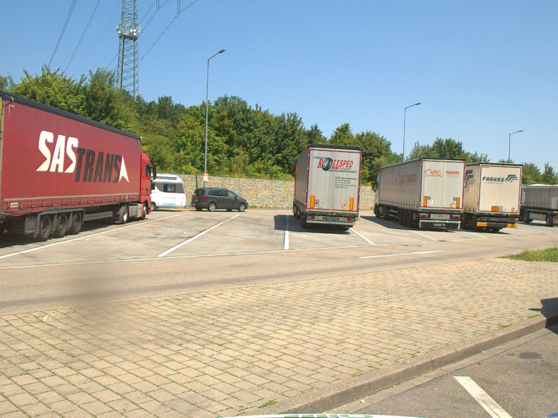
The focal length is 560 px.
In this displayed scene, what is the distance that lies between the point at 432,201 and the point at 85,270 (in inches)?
925

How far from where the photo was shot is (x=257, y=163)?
56.7 m

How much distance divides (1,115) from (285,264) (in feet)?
27.3

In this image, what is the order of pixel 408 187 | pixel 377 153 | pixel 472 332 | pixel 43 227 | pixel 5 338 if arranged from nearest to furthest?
pixel 5 338 → pixel 472 332 → pixel 43 227 → pixel 408 187 → pixel 377 153

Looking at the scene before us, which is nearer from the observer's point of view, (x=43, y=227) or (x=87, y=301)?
(x=87, y=301)

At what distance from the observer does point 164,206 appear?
39.7 m

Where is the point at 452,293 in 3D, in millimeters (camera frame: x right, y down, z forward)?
(2807, 1311, 9018)

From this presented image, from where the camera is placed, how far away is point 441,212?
113 feet

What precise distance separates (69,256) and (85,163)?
22.3ft

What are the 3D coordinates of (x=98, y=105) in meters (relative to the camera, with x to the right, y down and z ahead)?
(-14.10, -7.77, 44.60)

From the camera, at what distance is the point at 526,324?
6938mm

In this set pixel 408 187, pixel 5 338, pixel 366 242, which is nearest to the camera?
pixel 5 338

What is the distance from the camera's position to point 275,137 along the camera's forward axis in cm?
5914

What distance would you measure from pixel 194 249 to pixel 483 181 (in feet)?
69.5

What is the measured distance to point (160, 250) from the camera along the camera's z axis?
16994 mm

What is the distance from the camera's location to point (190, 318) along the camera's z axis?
6.74 meters

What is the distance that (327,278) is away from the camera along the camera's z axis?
10.1 m

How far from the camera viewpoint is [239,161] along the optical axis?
5514 cm

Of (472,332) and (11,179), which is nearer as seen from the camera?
(472,332)

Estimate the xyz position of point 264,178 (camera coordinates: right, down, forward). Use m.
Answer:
(-1.43, -2.92, 56.43)

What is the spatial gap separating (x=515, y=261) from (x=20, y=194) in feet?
43.8

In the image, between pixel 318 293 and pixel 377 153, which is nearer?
pixel 318 293

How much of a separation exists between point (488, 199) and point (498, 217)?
1203 millimetres
